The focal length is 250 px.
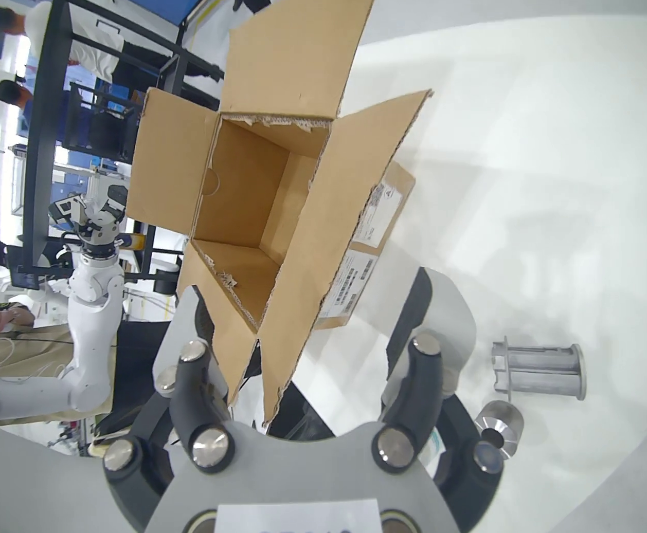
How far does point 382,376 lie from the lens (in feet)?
1.147

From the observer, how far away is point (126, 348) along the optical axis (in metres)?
0.816

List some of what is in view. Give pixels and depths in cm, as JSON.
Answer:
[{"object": "flanged sleeve", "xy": [539, 369], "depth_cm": 19.3}]

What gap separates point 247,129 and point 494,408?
0.533m

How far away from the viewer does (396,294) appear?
339 millimetres

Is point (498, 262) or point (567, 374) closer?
point (567, 374)

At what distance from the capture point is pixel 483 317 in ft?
0.870

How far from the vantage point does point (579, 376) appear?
0.573 feet

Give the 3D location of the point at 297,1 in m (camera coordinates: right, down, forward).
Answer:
(-0.029, -0.292, 0.254)

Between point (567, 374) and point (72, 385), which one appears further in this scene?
point (72, 385)

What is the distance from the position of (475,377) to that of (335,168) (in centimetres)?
26.1

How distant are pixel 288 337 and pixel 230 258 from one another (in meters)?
0.274

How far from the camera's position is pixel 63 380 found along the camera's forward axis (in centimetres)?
54.7

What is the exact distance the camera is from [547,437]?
220mm

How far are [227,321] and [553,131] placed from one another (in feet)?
1.369

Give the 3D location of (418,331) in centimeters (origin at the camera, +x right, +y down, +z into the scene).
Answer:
(3.2, 2.4, 8.7)

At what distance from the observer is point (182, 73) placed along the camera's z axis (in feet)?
2.393

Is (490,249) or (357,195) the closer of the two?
(357,195)
